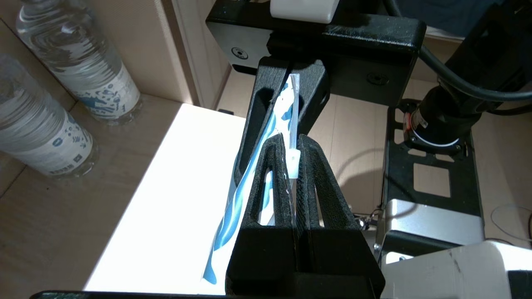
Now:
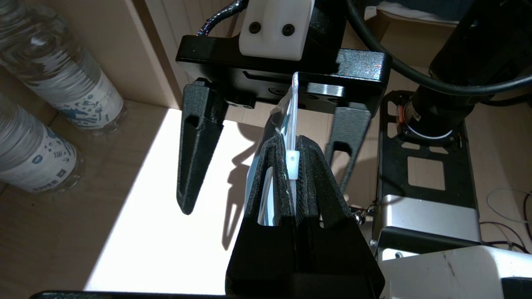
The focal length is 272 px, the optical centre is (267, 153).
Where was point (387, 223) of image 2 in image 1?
[392, 227]
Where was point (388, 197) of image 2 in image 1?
[393, 201]
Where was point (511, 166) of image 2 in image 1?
[516, 183]
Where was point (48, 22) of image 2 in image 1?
[78, 14]
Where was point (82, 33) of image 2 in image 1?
[107, 25]
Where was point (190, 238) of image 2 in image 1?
[198, 229]
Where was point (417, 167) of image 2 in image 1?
[422, 174]
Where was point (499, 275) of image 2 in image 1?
[505, 269]
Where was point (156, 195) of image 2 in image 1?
[167, 185]
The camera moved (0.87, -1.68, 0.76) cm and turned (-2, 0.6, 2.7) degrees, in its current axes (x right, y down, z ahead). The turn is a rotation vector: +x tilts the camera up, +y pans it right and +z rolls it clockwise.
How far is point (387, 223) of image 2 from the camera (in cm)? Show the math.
Match in image 1: (392, 227)
Lens distortion: small
Corrected for the turn = (392, 227) rotated by (2, -0.6, -2.7) degrees = (391, 211)
Parallax in y = 211 - 223 = -12 px
Pixels from centre = 211 - 153 = 58 px
Depth = (focal length · move down - pixels from centre · move ahead) / parallax = (272 · (-1.68) - 58 · 0.76) / (-12) = (-456.96 - 44.08) / (-12) = -501.04 / (-12) = 41.8 cm
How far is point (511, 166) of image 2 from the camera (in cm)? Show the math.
Match in image 1: (516, 183)
Lens distortion: small
Corrected for the turn = (516, 183) rotated by (2, -0.6, -2.7) degrees = (511, 162)
Parallax in y = 162 - 166 = -4 px, too small to triangulate
Depth ≈ 126.5 cm
